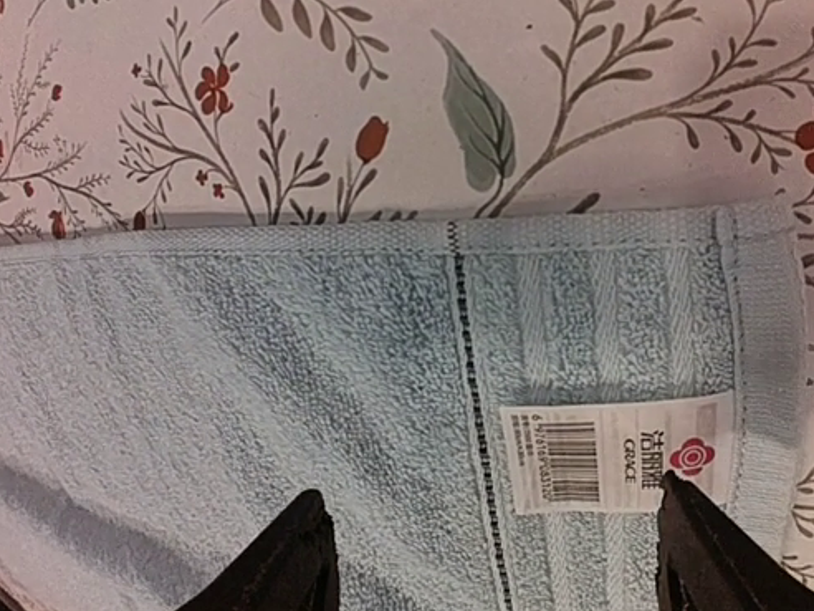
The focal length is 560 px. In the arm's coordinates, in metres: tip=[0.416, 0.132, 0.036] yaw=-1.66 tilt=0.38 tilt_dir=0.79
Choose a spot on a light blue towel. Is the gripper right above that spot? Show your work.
Light blue towel: at (167, 381)
Where the gripper would land: (532, 439)
Error right in the image ≈ -0.116 m
Error up in the image ≈ -0.005 m (measured parallel to the ground, though from here the point appears above the landing spot)
Image right, in the arm's axes = (cos(yaw), sin(yaw)) = (cos(-1.66), sin(-1.66)) = (-0.089, -0.996)
Image up, in the arm's axes = (-sin(yaw), cos(yaw)) = (0.996, -0.089)
Move = error right · image right + error up · image up = -0.116 · (-0.089, -0.996) + (-0.005) · (0.996, -0.089) = (0.005, 0.116) m
New position = tip + move = (0.416, 0.132) + (0.005, 0.116) = (0.421, 0.248) m
Length of the move = √(0.005² + 0.116²) = 0.116 m
Lined up (within 0.02 m)? 0.116 ≥ 0.02, so no
